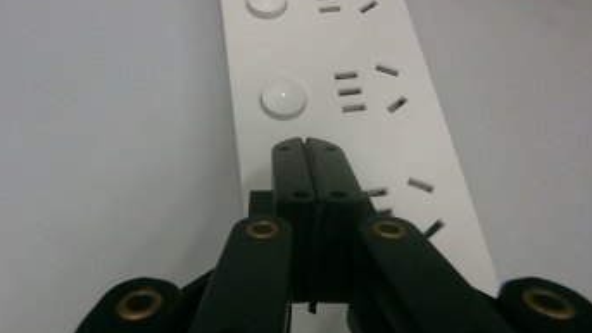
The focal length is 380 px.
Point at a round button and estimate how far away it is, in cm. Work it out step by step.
Pixel: (283, 95)
Opposite edges: (261, 98), (306, 98)
Span in pixels = 306 - 261 = 45 px
True span ≈ 1.4 cm
Depth = focal length · true span / span in pixels = 380 · 1.4 / 45 = 11.8 cm
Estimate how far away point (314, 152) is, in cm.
9.7
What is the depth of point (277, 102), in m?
0.119
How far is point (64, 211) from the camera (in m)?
0.140
